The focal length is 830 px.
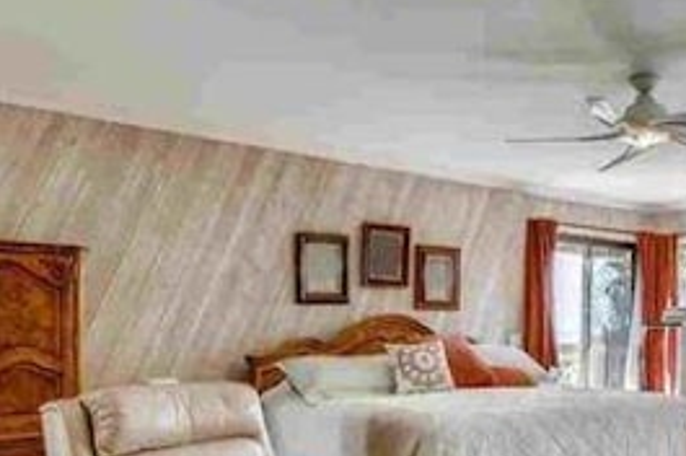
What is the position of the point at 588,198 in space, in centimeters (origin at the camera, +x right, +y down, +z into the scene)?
(228, -28, 745)

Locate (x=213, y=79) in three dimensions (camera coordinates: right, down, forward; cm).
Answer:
(-62, -74, 454)

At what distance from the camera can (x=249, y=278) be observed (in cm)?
563

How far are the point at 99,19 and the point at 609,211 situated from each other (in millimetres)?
5297

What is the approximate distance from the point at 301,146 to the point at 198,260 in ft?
3.55

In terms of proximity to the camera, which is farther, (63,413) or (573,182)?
(573,182)

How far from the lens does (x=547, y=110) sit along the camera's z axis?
15.5ft

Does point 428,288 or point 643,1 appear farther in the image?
point 428,288

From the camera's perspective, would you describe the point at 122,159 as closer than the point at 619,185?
Yes

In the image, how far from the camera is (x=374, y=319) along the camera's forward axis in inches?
236

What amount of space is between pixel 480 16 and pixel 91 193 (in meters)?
2.72

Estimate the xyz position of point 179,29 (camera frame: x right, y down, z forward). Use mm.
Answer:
(-657, -820, 3820)

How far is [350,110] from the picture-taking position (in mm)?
5009

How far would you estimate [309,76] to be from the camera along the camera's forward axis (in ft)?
14.4

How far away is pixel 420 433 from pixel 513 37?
5.97 ft

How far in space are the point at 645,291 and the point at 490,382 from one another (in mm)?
2853

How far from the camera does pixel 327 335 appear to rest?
589 cm

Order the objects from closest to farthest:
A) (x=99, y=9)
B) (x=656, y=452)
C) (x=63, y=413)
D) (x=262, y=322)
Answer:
(x=63, y=413), (x=99, y=9), (x=656, y=452), (x=262, y=322)

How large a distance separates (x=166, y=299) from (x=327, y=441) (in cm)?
162

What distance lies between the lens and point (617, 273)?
7.79m

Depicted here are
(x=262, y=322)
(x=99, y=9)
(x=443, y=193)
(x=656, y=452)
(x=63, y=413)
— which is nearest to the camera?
(x=63, y=413)

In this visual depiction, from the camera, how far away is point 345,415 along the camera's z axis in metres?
4.17

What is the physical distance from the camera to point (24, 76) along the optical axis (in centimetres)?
465
